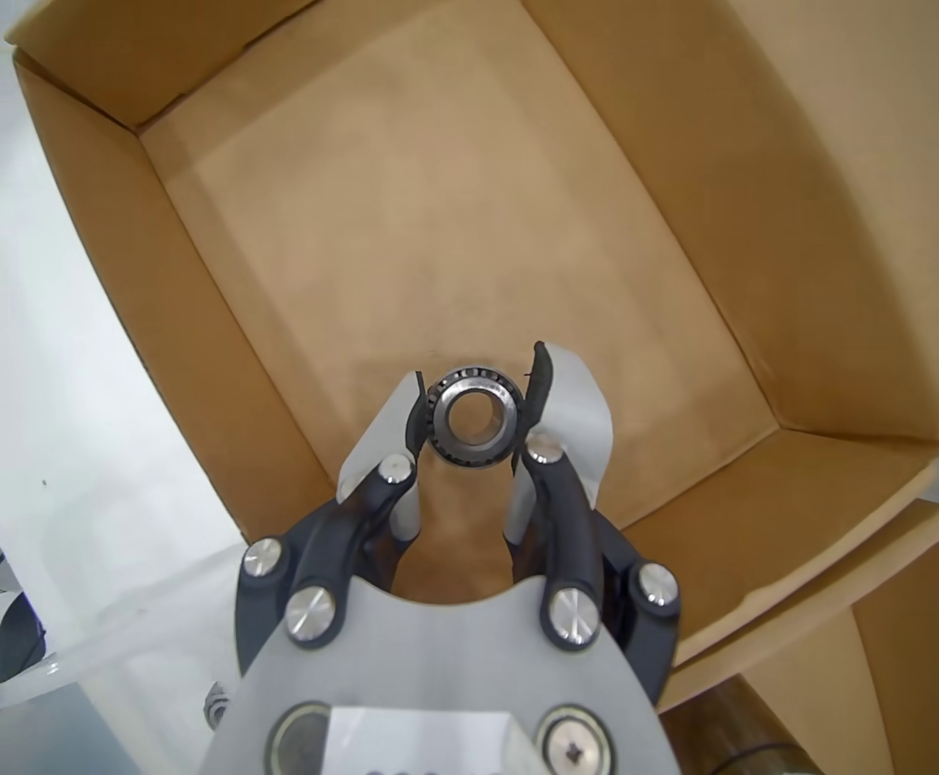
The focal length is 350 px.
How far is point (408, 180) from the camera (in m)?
0.161
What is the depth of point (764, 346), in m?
0.137
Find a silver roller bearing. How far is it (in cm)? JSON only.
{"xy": [477, 448], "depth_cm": 12.6}
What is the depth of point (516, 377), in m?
0.161
